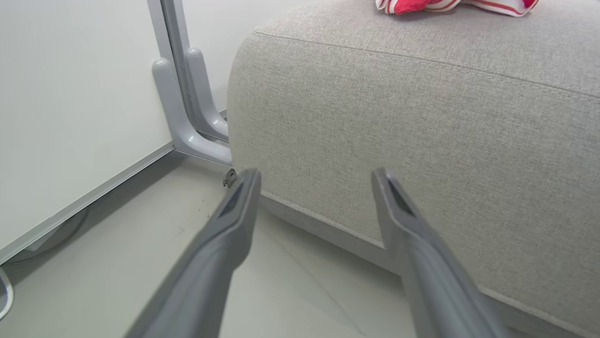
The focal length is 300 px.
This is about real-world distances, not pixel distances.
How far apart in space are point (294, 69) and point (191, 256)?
0.887ft

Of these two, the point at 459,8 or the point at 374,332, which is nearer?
the point at 459,8

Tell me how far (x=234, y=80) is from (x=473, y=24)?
0.916ft

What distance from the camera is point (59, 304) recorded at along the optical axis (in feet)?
1.431

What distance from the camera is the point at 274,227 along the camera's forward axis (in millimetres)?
540

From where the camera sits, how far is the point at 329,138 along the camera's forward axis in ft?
1.026

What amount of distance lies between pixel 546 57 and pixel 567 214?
130 mm

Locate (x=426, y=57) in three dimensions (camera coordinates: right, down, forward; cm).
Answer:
(11.4, -10.0, 25.0)

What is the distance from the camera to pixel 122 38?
0.466 metres

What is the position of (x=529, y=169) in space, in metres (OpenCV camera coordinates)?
(0.185, 0.000, 0.219)

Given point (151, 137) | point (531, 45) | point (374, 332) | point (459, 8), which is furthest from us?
point (151, 137)

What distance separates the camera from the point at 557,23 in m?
0.252

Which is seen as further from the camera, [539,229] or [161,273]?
[161,273]

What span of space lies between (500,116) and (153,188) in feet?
2.033

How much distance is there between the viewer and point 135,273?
474mm

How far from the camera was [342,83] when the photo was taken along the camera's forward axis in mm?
285

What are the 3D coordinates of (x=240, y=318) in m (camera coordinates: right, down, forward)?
(-0.080, 0.205, 0.417)

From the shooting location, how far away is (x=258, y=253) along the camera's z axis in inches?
19.57

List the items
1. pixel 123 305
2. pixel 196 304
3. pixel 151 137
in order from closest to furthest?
pixel 196 304 < pixel 123 305 < pixel 151 137

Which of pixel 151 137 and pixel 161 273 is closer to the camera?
pixel 161 273

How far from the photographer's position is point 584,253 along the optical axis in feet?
0.726

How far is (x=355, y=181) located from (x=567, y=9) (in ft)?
0.993

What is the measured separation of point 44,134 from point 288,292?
40.7cm
